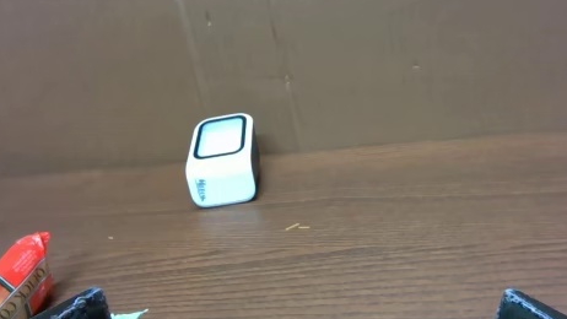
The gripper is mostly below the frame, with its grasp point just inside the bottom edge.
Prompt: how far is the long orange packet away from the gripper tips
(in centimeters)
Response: 38.4 cm

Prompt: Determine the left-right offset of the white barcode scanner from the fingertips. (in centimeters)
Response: left: 10.4 cm

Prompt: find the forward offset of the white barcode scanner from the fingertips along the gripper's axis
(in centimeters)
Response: 40.6 cm

